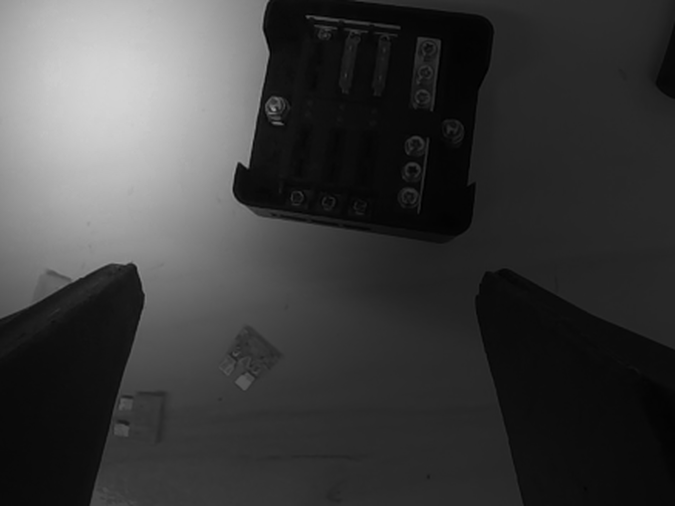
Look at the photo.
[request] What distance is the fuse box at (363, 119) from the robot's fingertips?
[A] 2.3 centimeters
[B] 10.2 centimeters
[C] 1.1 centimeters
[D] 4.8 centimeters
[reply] B
